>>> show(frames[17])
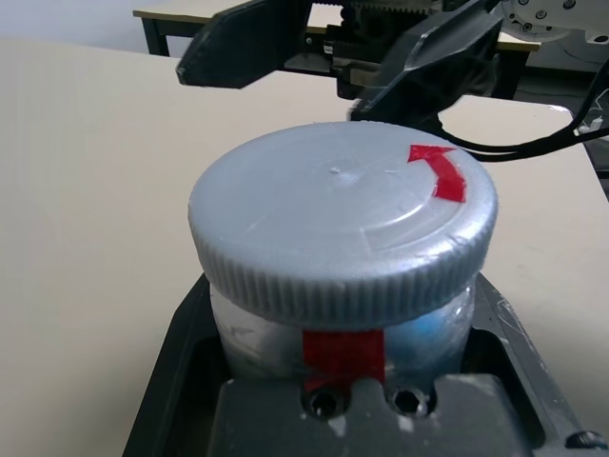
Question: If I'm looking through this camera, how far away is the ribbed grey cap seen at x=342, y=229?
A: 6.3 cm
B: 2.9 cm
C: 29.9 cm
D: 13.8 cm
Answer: A

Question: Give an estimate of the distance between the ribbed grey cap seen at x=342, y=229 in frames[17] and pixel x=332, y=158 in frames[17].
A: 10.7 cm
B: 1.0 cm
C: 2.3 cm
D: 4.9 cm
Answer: C

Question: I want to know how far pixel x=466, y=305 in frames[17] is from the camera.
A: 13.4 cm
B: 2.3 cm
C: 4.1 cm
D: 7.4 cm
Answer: D

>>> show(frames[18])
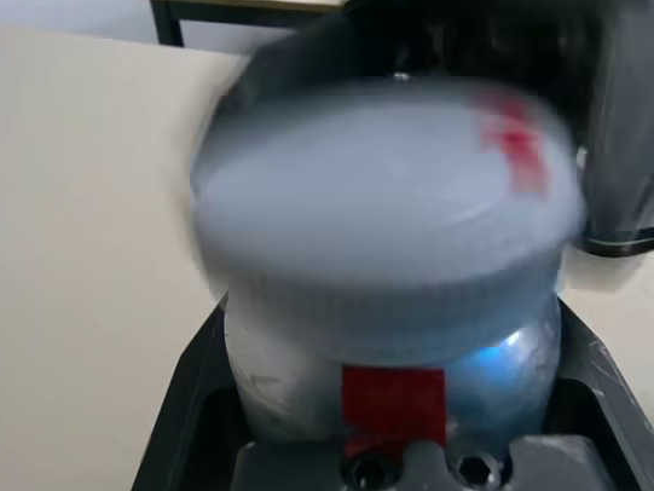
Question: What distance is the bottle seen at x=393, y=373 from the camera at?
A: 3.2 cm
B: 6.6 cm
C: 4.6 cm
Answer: B

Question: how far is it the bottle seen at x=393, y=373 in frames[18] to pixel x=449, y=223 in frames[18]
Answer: 2.2 cm

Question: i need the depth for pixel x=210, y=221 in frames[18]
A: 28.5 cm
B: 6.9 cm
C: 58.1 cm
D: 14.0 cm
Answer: B

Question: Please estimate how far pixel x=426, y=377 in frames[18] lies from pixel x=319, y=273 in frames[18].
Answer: 2.1 cm

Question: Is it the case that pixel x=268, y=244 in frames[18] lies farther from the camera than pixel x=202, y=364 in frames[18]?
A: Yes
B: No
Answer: B

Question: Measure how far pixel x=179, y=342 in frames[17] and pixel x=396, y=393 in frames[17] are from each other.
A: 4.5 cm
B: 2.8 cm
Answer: A

